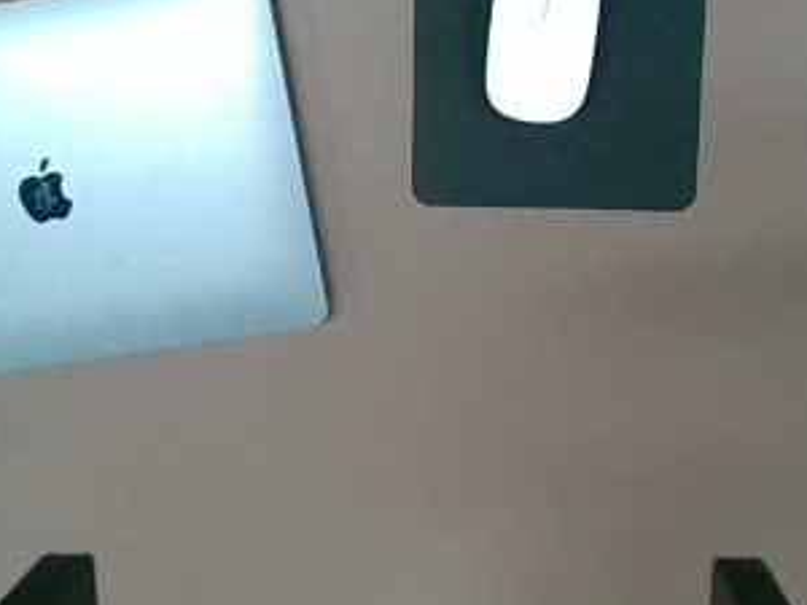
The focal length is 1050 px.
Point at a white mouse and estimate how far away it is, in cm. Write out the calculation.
Position in the image: (547, 4)
Opposite edges: (493, 13), (595, 24)
Span in pixels = √((595 - 493)² + (24 - 13)²) = 103 px
True span ≈ 5.6 cm
Distance from the camera = focal length · true span / span in pixels = 1050 · 5.6 / 103 = 57.1 cm
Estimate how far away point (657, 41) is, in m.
0.59
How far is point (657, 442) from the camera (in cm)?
63.3
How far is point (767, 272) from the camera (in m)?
0.61
